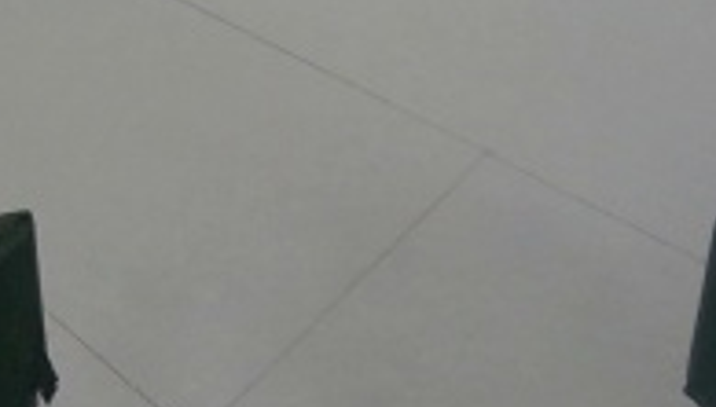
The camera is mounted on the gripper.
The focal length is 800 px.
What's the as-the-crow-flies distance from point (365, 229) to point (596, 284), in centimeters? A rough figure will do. 5cm
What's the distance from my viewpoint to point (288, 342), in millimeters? 151mm
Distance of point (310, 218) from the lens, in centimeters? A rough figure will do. 17cm
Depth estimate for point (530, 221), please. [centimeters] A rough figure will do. 17cm
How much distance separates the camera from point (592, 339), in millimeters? 154mm
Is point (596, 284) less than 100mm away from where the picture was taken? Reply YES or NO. NO
